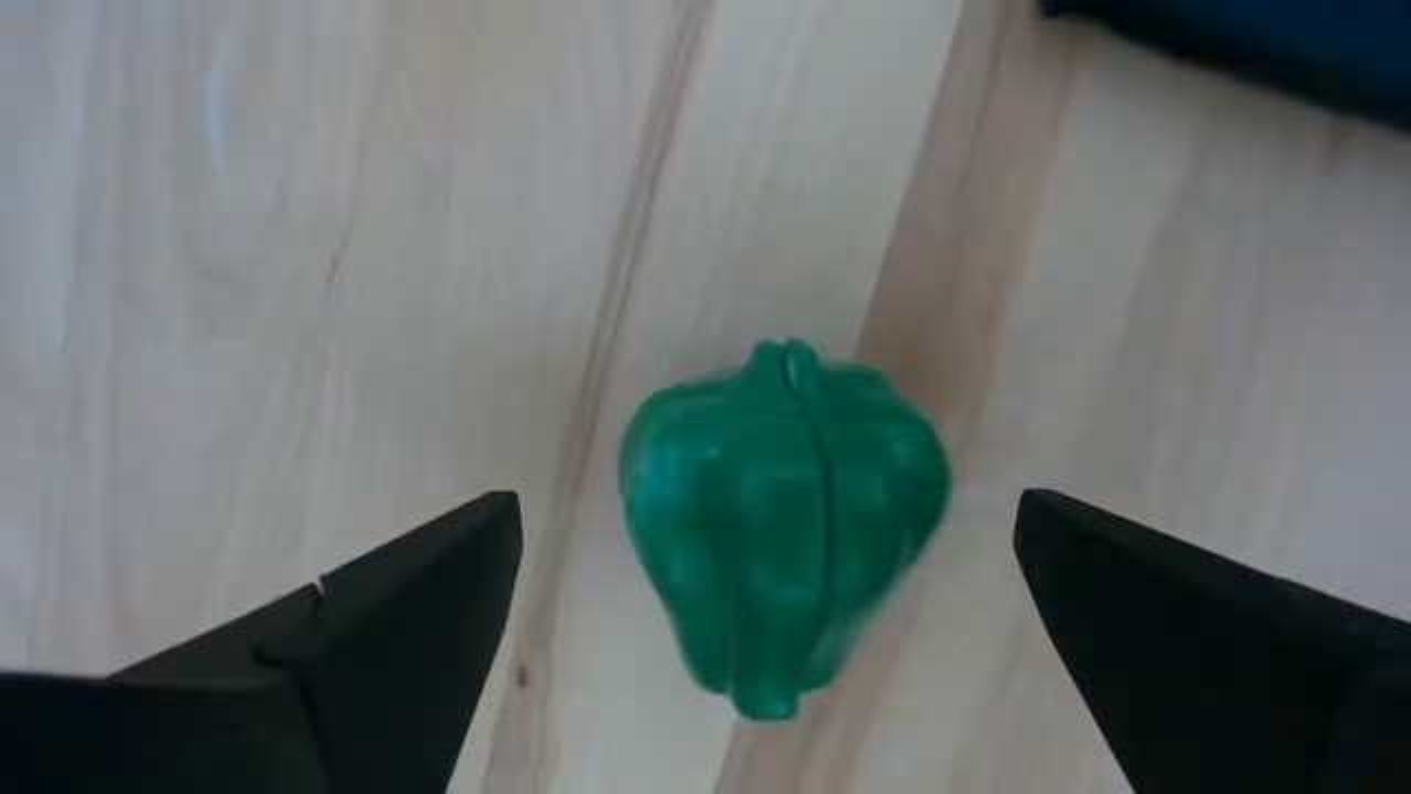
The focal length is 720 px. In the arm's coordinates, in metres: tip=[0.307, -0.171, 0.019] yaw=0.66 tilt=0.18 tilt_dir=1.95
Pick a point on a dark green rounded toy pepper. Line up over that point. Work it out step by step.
Dark green rounded toy pepper: at (785, 523)
Spot straight below the gripper: (776, 525)
Offset right in the image ≈ 0.001 m
Offset up in the image ≈ 0.000 m
Image right, in the arm's axes = (cos(yaw), sin(yaw)) = (cos(0.66), sin(0.66)) = (0.790, 0.613)
Image up, in the arm's axes = (-sin(yaw), cos(yaw)) = (-0.613, 0.790)
Move = offset right * image right + offset up * image up = 0.001 * (0.790, 0.613) + 0.000 * (-0.613, 0.790) = (0.001, 0.001) m
Goal = tip + move = (0.307, -0.171) + (0.001, 0.001) = (0.308, -0.170) m
Distance to move = sqrt(0.001^2 + 0.001^2) = 0.001 m
Lined up before the move (within 0.02 m)? 0.001 < 0.02, so yes
